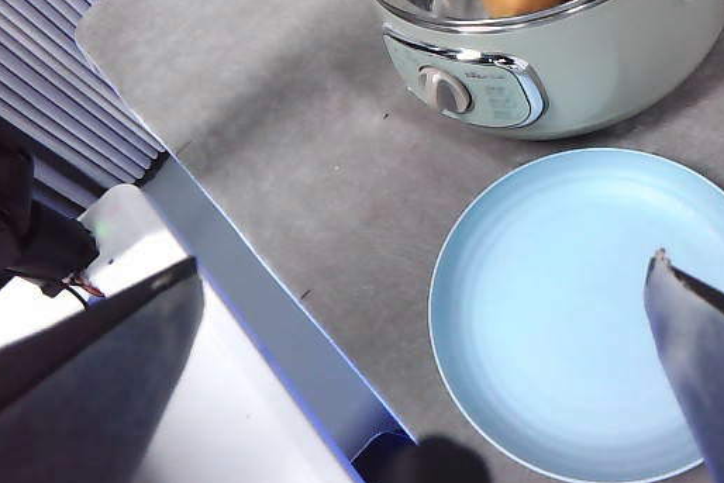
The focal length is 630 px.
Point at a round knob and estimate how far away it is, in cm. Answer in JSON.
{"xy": [445, 93], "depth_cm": 41.0}
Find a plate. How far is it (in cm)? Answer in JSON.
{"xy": [543, 340], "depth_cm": 38.9}
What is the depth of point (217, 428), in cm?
43.5
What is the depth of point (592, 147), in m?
0.450
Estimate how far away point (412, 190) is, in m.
0.485
